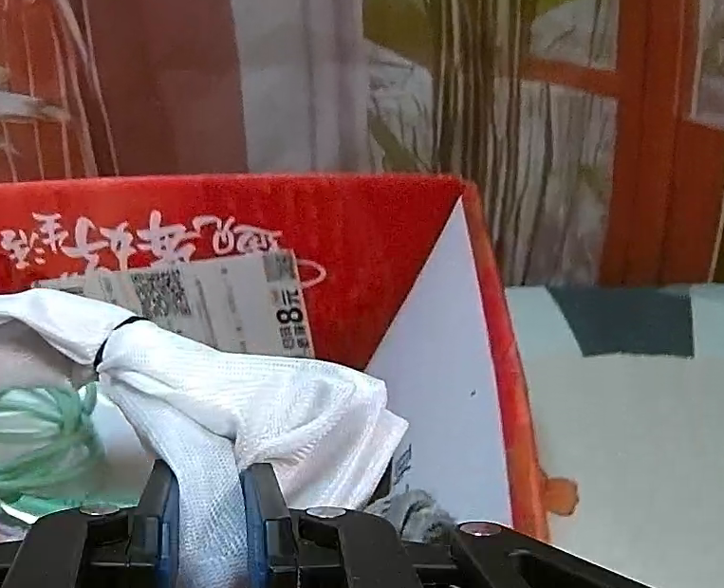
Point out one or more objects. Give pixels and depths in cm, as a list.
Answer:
- box (446, 354): 22.7 cm

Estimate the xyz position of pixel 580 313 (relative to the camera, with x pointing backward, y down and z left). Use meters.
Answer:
(-0.437, 0.011, -0.140)

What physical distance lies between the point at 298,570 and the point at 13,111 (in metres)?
0.52

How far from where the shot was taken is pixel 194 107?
1.682ft

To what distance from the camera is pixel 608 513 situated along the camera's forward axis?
0.965 feet

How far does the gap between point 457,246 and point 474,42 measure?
0.888 feet

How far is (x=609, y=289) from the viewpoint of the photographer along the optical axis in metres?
0.47

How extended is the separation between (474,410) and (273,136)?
382mm

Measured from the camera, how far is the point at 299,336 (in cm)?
31.7

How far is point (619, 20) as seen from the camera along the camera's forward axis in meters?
0.46

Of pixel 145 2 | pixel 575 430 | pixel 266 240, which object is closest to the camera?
pixel 266 240

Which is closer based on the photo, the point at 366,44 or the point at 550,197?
the point at 366,44

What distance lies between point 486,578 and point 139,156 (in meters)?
0.51

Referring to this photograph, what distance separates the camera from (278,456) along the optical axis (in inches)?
5.70

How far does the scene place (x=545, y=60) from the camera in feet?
1.56

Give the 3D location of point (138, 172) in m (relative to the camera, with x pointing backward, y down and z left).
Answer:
(-0.540, -0.098, 0.176)

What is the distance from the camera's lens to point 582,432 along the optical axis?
33.8cm

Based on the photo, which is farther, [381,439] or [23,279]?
[23,279]
